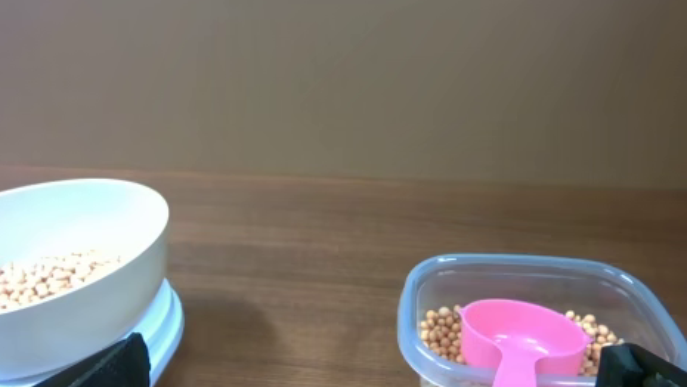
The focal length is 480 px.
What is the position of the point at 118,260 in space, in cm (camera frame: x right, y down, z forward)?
(-16.9, 5.1, 37.7)

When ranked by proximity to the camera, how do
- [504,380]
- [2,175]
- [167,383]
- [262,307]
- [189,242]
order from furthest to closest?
[2,175] > [189,242] > [262,307] > [167,383] > [504,380]

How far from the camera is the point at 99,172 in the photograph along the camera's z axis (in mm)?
677

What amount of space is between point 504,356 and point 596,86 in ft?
1.397

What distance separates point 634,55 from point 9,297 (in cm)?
62.6

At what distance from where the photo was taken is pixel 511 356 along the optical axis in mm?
242

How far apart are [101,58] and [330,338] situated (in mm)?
474

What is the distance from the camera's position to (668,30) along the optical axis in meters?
0.504

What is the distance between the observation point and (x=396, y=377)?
333 mm

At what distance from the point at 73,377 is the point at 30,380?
10.23 inches

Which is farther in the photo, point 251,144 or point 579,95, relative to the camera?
point 251,144

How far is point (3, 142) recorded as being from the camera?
69.4cm

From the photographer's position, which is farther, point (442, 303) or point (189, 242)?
point (189, 242)

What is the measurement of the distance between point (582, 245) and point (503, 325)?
22.0cm

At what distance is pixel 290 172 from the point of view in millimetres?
650

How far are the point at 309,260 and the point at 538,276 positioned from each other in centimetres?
22.0

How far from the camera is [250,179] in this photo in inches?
25.34

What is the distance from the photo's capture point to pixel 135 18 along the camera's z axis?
58.9 centimetres

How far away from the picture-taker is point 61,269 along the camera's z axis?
0.358 meters

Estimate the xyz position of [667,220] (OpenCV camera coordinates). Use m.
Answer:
(0.368, 0.031, 0.514)

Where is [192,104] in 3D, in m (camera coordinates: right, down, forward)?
(-0.190, -0.114, 0.627)

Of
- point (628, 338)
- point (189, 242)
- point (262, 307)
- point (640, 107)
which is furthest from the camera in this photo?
point (640, 107)

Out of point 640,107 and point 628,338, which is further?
point 640,107
